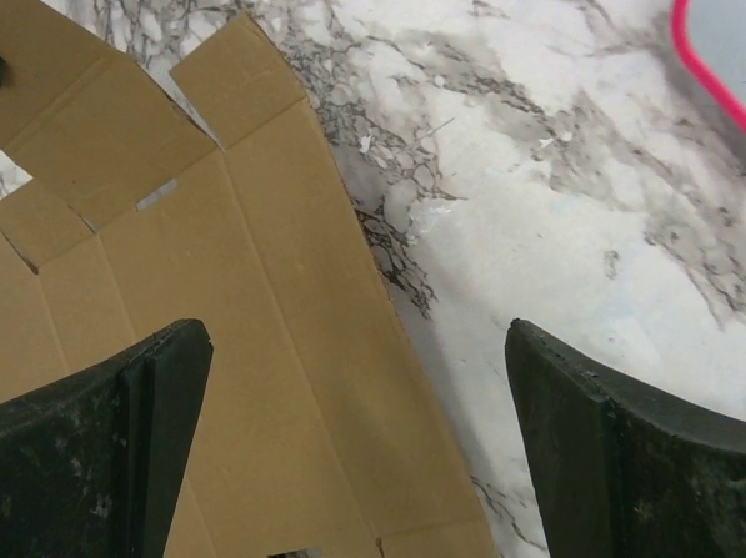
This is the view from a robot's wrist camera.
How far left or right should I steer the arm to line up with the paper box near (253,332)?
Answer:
left by 2 inches
